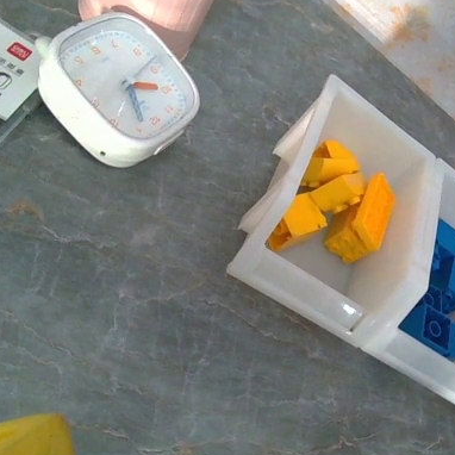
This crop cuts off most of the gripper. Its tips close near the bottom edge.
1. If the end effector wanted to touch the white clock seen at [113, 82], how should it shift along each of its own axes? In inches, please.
5.0 inches to the left, then 1.7 inches up, then 10.5 inches forward
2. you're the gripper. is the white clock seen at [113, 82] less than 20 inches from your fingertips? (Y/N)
Y
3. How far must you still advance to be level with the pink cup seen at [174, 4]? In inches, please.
12.1 inches
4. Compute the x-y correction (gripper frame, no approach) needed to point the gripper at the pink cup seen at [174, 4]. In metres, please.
0.091 metres to the left, then 0.093 metres up
